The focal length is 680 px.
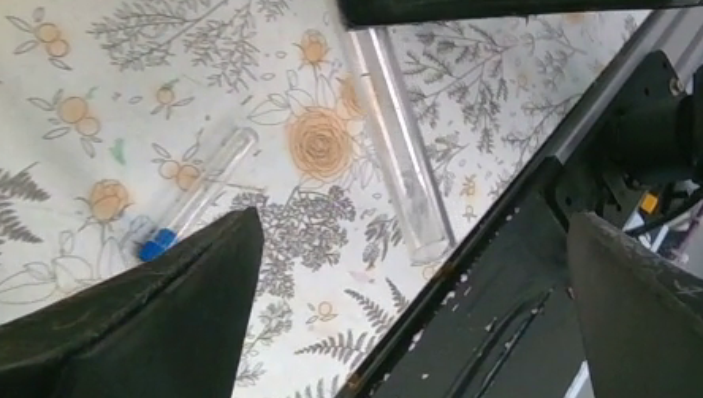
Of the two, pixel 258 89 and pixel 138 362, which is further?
pixel 258 89

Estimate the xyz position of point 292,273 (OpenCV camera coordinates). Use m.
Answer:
(-0.030, 0.039, 0.370)

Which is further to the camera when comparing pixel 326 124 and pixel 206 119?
pixel 326 124

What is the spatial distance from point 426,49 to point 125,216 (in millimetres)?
211

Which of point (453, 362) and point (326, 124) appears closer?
point (326, 124)

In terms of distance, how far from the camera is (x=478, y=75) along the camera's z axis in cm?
45.3

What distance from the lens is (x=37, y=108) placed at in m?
0.31

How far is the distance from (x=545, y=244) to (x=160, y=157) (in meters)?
0.27

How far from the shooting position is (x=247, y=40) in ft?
1.21

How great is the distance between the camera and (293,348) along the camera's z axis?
368 mm

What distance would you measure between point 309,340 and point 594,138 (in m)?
0.27

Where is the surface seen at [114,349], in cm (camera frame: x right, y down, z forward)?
(-2.8, 1.8, 8.6)

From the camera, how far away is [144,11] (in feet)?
1.12

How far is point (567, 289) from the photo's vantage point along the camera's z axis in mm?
469

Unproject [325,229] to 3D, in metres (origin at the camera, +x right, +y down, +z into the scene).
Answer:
(-0.013, 0.016, 0.383)

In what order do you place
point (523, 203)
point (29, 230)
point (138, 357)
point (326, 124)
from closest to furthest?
point (138, 357), point (29, 230), point (326, 124), point (523, 203)

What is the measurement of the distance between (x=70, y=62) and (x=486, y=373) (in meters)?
0.29

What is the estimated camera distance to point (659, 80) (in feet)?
1.79

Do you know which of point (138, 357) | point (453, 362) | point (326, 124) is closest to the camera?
point (138, 357)

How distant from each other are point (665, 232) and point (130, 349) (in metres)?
0.53

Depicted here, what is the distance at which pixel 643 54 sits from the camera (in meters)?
0.55

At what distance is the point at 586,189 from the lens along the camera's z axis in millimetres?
485

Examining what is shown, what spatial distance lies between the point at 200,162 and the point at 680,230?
403 mm
